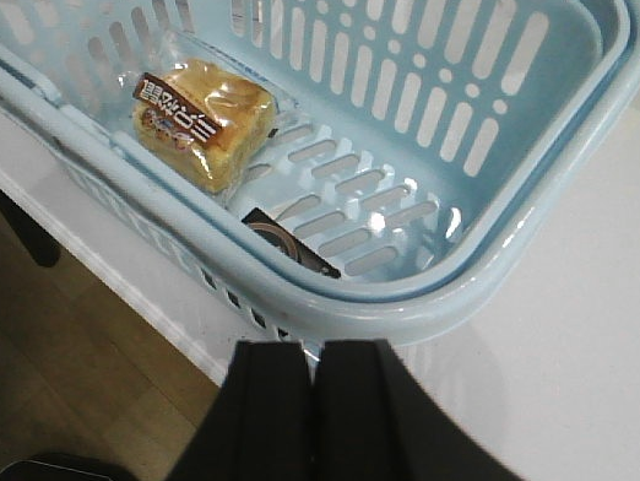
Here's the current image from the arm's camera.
Say the depth of point [495, 87].
[A] 1072 millimeters
[B] 347 millimeters
[C] 198 millimeters
[D] 610 millimeters
-> B
Depth-wise, which is further back, point [15, 351] or point [128, 217]?
[A] point [128, 217]
[B] point [15, 351]
-> B
How far is it from point [495, 87] over to point [391, 75]?
[A] 39 millimeters
[B] 74 millimeters
[C] 21 millimeters
-> B
Find the distance between point [178, 36] and the camera.
[A] 811 millimeters
[B] 449 millimeters
-> B
